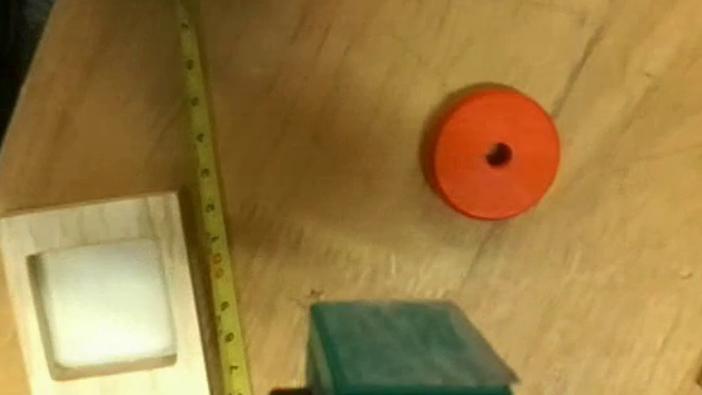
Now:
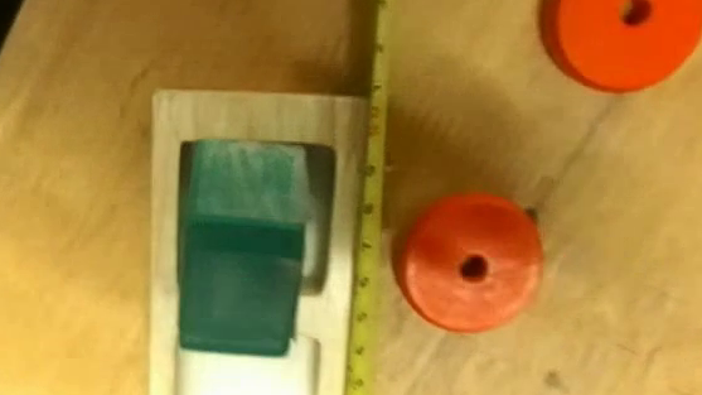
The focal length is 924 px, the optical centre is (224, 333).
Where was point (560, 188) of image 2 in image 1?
[461, 299]
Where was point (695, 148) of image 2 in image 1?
[570, 257]
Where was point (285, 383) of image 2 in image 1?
out of view
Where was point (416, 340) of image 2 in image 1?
out of view
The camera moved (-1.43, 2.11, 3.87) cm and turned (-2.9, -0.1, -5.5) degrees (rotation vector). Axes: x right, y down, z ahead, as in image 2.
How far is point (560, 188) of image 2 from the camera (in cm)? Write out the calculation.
Same point in image 1: (461, 299)
Lens distortion: small
With the camera's turn undone = (461, 299) rotated by (2.9, 0.1, 5.5) degrees = (468, 275)
Shift in x = 468 − 560 = -92 px
Pixels from centre = 468 − 224 = 244 px
Depth = (focal length × move right − pixels from centre × move ahead) ÷ shift = (924 × (-1.43) − 244 × 3.87) ÷ (-92) = (-1321.32 − 944.28) ÷ (-92) = -2265.6 ÷ (-92) = 24.6 cm
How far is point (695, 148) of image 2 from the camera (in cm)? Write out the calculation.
Same point in image 1: (570, 257)
Lens distortion: small
With the camera's turn undone = (570, 257) rotated by (2.9, 0.1, 5.5) degrees = (581, 244)
Shift in x = 581 − 695 = -114 px
Pixels from centre = 581 − 224 = 357 px
Depth = (focal length × move right − pixels from centre × move ahead) ÷ shift = (924 × (-1.43) − 357 × 3.87) ÷ (-114) = (-1321.32 − 1381.59) ÷ (-114) = -2702.91 ÷ (-114) = 23.7 cm
